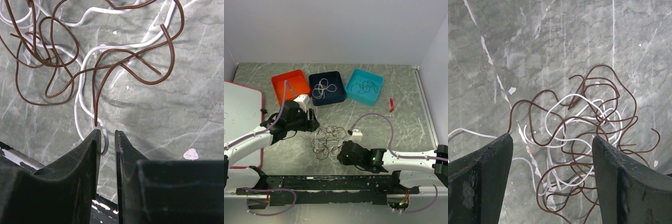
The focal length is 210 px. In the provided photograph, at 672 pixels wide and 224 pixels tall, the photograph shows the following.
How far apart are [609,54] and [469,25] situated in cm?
17.6

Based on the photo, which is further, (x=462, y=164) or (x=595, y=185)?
(x=595, y=185)

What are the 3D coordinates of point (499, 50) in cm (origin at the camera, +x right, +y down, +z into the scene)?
(-6.5, -6.6, 22.6)

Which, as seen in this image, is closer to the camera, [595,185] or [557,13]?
[557,13]

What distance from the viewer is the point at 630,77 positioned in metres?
0.301

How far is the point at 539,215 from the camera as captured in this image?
0.806 feet

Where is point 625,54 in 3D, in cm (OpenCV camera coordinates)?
(9.2, -8.1, 29.7)

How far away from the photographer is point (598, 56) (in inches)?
10.96

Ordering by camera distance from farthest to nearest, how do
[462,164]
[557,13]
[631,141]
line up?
1. [631,141]
2. [557,13]
3. [462,164]

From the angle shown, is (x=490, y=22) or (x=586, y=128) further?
(x=586, y=128)

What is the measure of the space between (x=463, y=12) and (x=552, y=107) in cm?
13.6

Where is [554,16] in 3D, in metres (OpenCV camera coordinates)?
(-0.007, -0.115, 0.252)

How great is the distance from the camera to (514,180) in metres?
0.233

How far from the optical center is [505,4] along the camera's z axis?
0.748 ft

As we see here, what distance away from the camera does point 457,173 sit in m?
0.077

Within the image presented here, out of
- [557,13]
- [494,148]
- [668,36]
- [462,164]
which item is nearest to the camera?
[462,164]

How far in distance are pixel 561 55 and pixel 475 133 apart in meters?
0.133

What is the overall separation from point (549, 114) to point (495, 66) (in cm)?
8.0

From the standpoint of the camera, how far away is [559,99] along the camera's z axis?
25.6 cm

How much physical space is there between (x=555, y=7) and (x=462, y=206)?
24.2 cm

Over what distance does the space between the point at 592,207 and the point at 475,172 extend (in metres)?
0.230

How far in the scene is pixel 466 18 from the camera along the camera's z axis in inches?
8.36

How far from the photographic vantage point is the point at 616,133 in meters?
0.292
